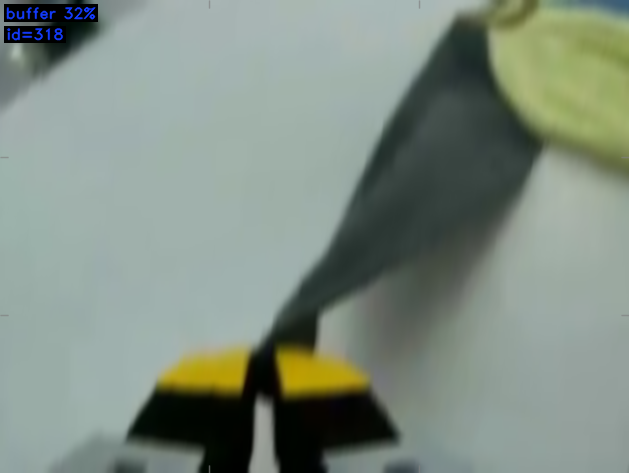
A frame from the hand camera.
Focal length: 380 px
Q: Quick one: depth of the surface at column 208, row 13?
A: 62.1 cm
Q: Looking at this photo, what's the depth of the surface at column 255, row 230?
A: 33.2 cm
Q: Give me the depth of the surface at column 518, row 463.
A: 18.5 cm
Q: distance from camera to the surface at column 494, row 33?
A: 36.9 cm
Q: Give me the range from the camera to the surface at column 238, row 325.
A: 29.0 cm
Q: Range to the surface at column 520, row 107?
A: 29.9 cm
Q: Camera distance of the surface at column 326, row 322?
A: 27.4 cm
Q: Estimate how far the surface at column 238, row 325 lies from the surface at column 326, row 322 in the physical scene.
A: 6.9 cm
